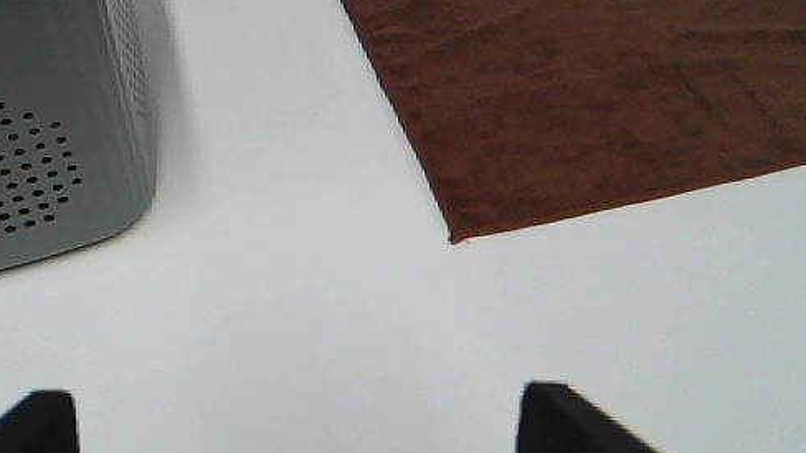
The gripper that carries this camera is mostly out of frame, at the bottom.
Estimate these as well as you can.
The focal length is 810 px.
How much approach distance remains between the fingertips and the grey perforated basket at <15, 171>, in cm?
29.4 centimetres
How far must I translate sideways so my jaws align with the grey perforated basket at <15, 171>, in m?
0.134 metres left
